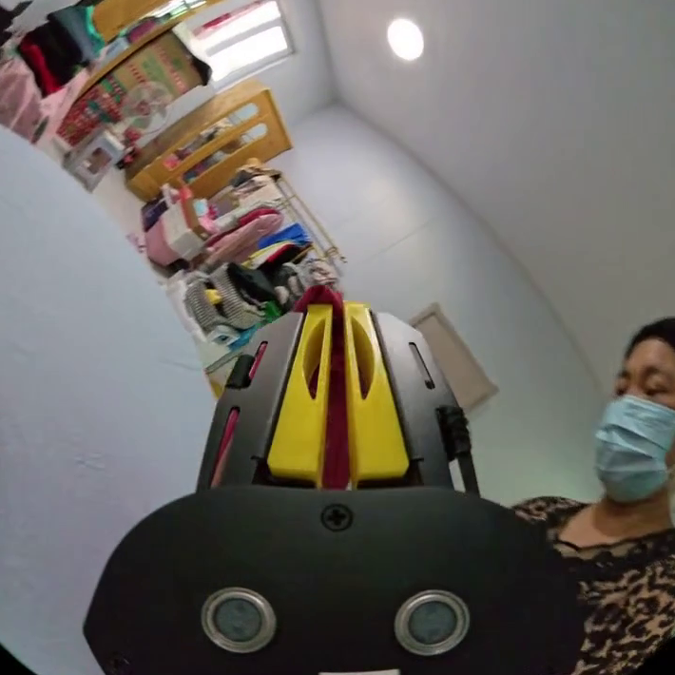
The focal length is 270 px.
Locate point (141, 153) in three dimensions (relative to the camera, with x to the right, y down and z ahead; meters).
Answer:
(-2.605, -2.328, 2.396)

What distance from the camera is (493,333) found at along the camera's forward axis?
229.2 cm

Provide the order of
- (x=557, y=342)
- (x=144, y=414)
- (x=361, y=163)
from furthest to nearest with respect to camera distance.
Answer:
(x=361, y=163) → (x=557, y=342) → (x=144, y=414)

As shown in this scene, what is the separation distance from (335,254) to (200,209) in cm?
153.5

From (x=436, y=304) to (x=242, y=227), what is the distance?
2087mm

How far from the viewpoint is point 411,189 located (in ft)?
8.986

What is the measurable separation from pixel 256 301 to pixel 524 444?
2.688 metres

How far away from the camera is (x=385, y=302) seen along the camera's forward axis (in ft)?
8.350

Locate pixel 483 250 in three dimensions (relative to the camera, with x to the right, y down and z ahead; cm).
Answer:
(153.6, -88.1, 246.5)

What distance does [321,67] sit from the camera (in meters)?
2.606

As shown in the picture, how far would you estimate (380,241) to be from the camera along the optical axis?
2679 millimetres

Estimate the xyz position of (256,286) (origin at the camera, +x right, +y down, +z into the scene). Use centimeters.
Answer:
(-64.1, -39.3, 202.5)

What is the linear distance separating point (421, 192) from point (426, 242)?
68.9cm

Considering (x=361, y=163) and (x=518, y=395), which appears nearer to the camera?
(x=518, y=395)

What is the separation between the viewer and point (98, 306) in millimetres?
666

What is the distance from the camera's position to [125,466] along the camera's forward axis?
51.1 cm

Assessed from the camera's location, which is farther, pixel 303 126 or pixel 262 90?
pixel 303 126

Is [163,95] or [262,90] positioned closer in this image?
[163,95]

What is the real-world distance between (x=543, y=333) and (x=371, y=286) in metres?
1.805

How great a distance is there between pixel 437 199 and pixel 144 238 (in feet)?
11.138

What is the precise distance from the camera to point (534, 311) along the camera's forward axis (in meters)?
2.237

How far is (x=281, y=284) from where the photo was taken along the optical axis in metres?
2.376

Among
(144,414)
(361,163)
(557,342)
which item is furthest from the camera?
(361,163)
